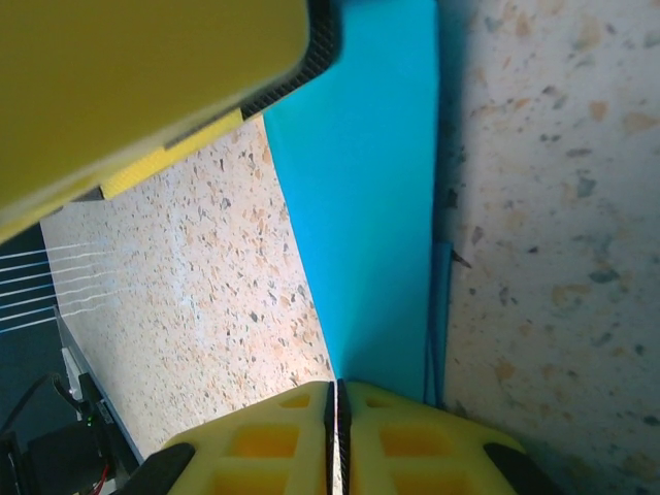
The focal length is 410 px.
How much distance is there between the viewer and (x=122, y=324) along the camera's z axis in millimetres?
280

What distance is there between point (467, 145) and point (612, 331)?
0.033 m

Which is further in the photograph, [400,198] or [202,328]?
[202,328]

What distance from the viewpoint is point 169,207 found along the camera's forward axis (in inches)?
6.47

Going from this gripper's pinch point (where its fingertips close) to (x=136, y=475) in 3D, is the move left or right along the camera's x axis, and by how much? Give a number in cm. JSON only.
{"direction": "left", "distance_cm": 2.8}

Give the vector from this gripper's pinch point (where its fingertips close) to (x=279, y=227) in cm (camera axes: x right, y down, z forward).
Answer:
(-1.5, -4.1, 1.3)

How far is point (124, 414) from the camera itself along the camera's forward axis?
1.136 ft

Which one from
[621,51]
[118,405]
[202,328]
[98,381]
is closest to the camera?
[621,51]

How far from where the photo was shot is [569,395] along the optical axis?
0.059m

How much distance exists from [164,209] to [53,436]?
34.6cm

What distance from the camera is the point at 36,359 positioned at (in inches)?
24.99

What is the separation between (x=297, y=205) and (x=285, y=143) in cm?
1.4

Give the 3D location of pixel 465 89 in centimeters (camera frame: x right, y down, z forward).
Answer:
(2.0, -2.5, 6.1)

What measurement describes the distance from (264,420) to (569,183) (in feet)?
0.198

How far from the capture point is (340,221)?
8.3 centimetres

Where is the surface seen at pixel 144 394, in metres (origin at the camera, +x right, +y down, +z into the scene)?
(-0.126, 0.096, 0.271)

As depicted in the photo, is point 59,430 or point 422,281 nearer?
point 422,281

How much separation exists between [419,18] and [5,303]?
2.401 ft

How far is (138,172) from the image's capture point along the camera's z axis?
0.090m

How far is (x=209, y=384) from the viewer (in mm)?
171

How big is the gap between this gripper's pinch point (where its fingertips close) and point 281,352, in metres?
0.032

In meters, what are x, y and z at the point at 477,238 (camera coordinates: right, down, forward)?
(0.024, -0.002, 0.065)

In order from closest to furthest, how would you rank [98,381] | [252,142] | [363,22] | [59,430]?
[363,22], [252,142], [59,430], [98,381]

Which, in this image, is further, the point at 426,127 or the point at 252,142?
the point at 252,142

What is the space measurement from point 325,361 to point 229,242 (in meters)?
0.052

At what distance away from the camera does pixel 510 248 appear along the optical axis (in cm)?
6.1

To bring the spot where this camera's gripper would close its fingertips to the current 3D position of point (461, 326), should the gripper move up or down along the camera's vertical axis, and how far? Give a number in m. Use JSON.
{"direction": "up", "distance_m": 0.022}
